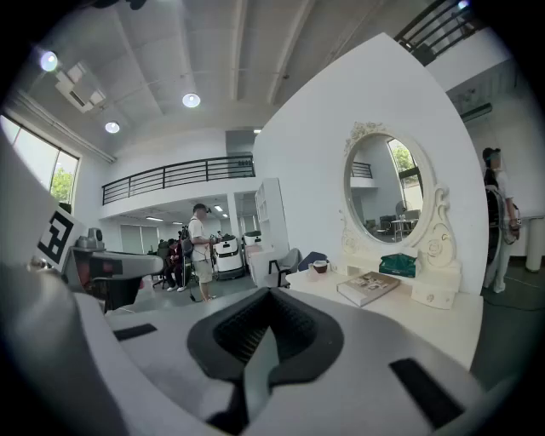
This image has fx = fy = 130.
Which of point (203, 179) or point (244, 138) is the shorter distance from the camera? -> Point (203, 179)
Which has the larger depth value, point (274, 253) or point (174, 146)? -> Point (174, 146)
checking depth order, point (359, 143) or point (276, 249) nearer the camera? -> Point (359, 143)
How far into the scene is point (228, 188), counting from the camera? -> 3.73 m
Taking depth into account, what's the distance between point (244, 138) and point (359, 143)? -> 4.84 m
